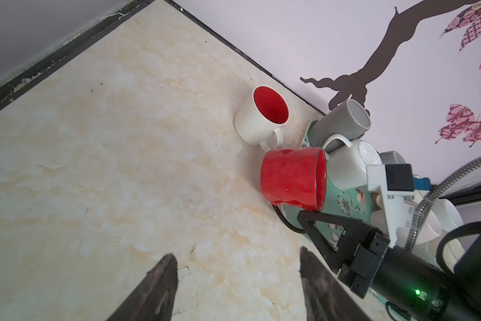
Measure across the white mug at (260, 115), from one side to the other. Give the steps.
True size: about 8.2 cm
Edges: (241, 106), (281, 126)
Size in pixels = sqrt((281 - 241)^2 + (126 - 106)^2) = 45 px
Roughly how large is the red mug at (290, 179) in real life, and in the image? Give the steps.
True size: about 10.0 cm
Edges: (260, 179), (326, 179)
Size in pixels = 326 - 260 = 66 px
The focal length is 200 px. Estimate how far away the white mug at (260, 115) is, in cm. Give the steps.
Depth = focal length * true size / size in pixels = 200 * 8.2 / 45 = 36.4 cm
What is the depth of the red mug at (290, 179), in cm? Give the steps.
Depth = focal length * true size / size in pixels = 200 * 10.0 / 66 = 30.3 cm
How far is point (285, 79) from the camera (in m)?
0.591
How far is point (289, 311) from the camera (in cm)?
30.1
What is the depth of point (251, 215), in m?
0.342
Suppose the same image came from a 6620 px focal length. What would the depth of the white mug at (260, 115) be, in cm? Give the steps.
Depth = focal length * true size / size in pixels = 6620 * 8.2 / 45 = 1206.3 cm
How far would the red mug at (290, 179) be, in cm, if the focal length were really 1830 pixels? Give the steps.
Depth = focal length * true size / size in pixels = 1830 * 10.0 / 66 = 277.3 cm
